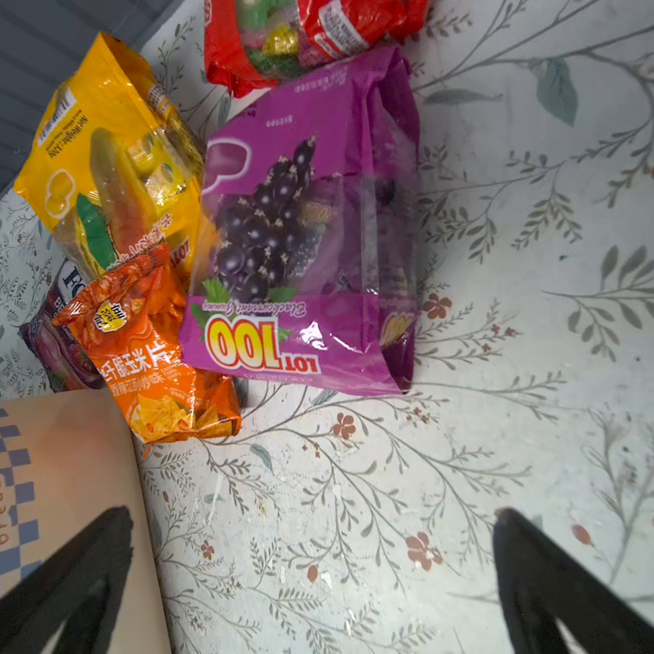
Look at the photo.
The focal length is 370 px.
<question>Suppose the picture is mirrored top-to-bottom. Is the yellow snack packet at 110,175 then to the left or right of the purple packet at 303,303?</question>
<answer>left</answer>
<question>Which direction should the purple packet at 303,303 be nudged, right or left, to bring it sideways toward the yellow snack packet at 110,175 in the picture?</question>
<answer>left</answer>
